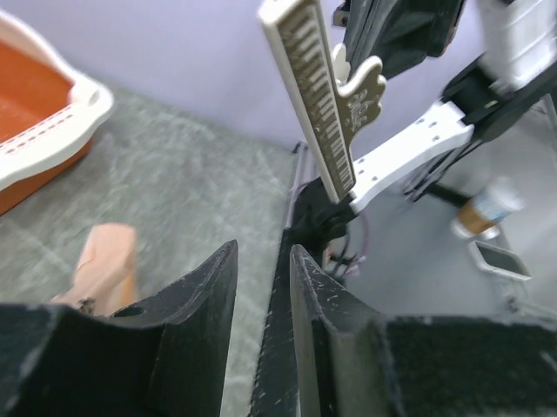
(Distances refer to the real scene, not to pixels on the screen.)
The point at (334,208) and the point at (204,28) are 44 cm apart.
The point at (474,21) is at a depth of 59 cm.
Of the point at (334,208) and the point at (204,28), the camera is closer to the point at (334,208).
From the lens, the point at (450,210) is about 86 cm away.
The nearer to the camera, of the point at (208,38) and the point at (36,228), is the point at (36,228).
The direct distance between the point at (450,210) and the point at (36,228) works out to 87 cm.
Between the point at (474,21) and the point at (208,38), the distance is 49 cm.
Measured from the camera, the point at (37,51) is 49 cm away.
